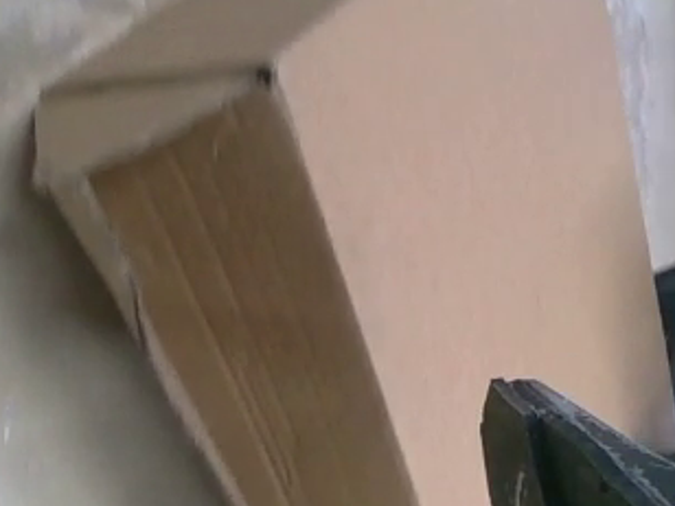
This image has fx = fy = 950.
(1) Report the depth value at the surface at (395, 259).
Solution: The camera is 19.5cm from the surface at (395, 259).
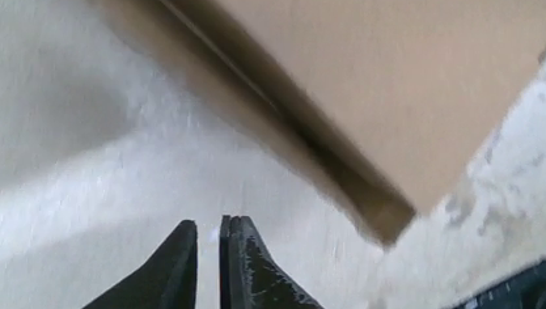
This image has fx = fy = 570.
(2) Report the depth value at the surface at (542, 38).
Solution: The camera is 17.5cm from the surface at (542, 38).
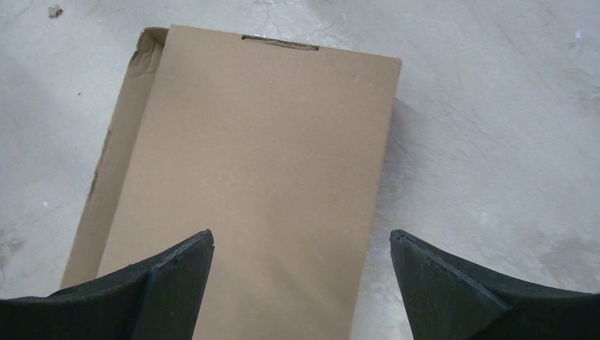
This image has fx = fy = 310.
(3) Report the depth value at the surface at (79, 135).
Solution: The camera is 30.3cm from the surface at (79, 135).
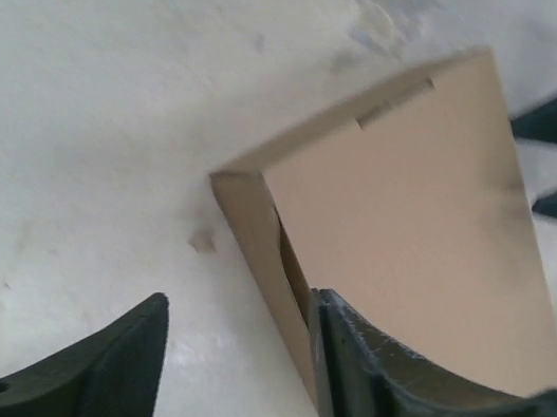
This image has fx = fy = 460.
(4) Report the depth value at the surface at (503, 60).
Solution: The camera is 39.3cm from the surface at (503, 60).
